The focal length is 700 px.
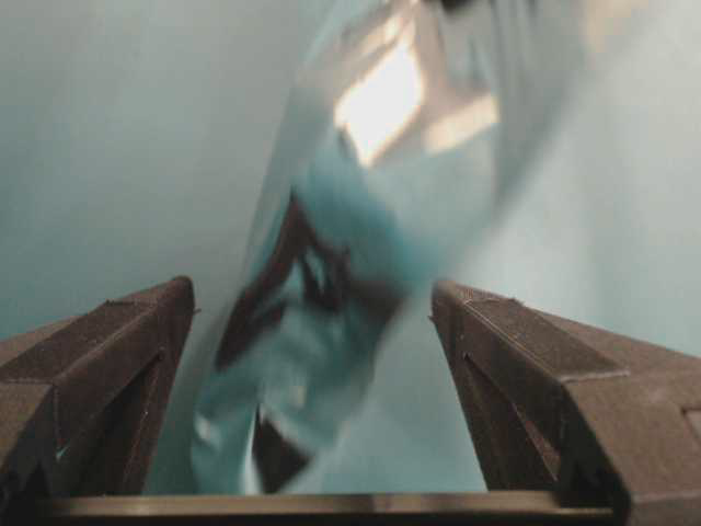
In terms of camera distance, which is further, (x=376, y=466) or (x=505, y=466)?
(x=376, y=466)

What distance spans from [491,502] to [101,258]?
0.146m

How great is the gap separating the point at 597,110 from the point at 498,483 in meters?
0.183

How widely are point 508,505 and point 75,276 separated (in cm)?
14.7

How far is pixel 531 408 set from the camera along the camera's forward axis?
97 millimetres

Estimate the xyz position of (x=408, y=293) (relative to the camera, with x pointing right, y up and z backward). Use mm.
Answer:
(21, -11, -212)

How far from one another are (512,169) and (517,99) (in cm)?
3.8

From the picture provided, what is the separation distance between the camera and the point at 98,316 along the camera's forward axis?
117mm

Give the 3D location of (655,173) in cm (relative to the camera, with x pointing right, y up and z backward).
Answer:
(11.5, 3.1, -25.0)

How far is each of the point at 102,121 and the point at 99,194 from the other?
30mm

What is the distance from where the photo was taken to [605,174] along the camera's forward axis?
246 mm

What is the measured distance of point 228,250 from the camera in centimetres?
20.0

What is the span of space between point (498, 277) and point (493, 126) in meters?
0.066

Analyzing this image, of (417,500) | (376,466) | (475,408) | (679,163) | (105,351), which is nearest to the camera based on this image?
(417,500)

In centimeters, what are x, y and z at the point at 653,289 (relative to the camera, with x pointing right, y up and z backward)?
(10.1, -1.0, -22.2)

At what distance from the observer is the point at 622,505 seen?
71 mm

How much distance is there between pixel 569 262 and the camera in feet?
0.726

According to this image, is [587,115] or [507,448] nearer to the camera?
[507,448]

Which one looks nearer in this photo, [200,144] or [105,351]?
[105,351]

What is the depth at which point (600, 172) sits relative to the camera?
24.6 centimetres

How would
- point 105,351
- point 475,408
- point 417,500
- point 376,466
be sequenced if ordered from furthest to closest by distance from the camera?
point 376,466, point 475,408, point 105,351, point 417,500

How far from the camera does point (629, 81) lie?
28.0 cm

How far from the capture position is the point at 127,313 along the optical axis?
0.391ft
